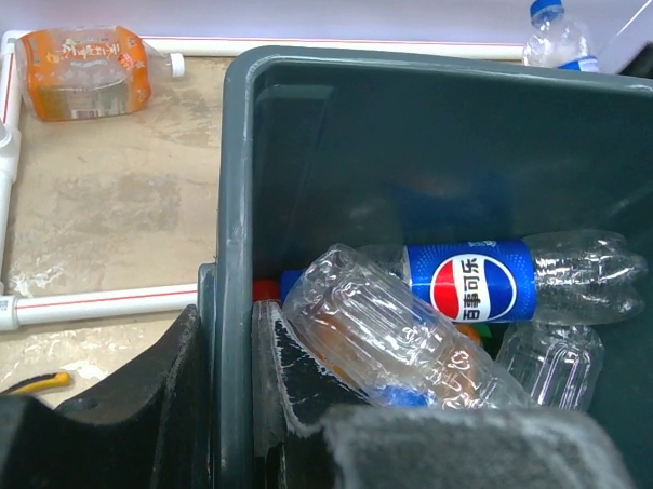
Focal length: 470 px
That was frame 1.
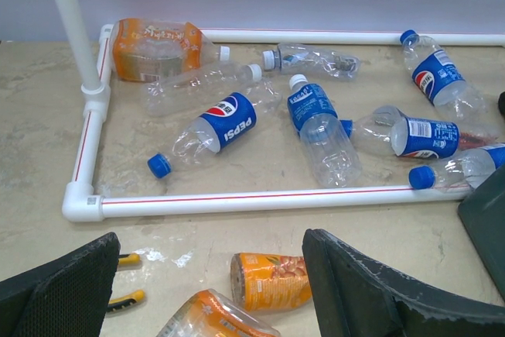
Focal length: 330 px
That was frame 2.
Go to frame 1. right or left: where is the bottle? right
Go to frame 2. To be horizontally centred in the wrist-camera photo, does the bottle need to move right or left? left
